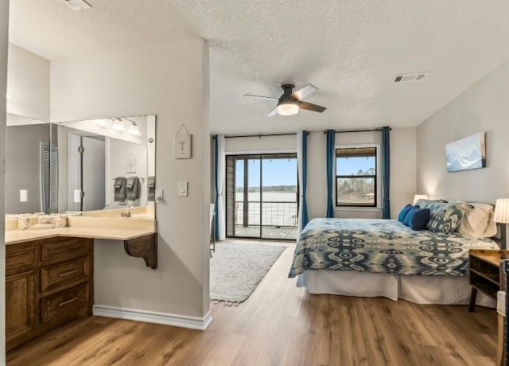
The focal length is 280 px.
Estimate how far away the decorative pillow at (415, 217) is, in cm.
356.6
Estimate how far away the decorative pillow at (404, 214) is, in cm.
434.4
